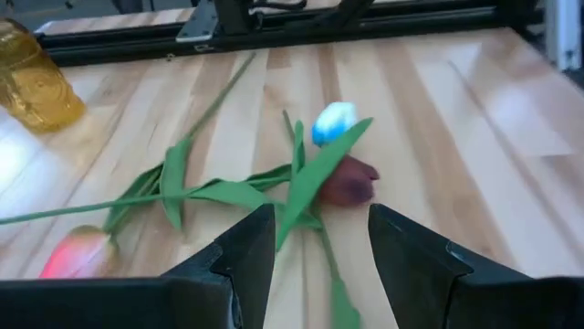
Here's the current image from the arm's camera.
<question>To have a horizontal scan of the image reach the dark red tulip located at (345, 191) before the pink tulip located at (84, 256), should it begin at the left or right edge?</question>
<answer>right</answer>
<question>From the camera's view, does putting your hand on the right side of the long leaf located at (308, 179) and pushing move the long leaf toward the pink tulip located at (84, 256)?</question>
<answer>yes</answer>
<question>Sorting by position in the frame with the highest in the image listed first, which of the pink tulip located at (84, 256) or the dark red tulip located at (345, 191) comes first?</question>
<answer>the dark red tulip</answer>
